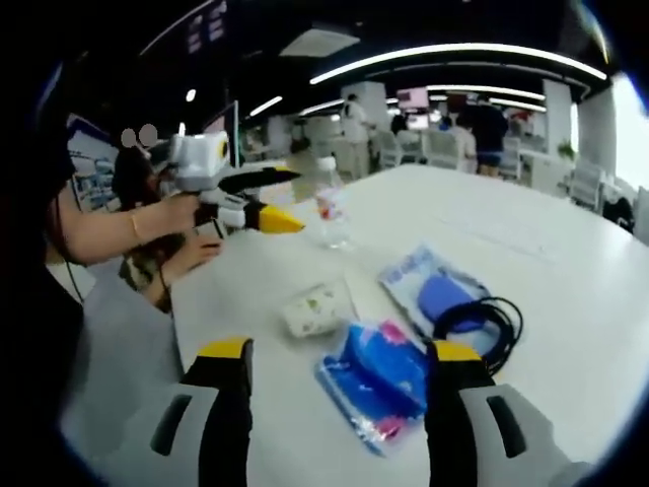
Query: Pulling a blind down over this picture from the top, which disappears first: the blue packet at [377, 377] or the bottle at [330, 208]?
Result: The bottle
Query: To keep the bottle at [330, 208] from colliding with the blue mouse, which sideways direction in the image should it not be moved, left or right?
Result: Right
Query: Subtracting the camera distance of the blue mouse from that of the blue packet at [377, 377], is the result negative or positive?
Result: Negative
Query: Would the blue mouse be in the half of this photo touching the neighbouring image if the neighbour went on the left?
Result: No
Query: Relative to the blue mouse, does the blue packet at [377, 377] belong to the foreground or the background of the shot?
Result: The foreground
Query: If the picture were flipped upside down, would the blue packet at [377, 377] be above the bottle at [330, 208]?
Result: Yes
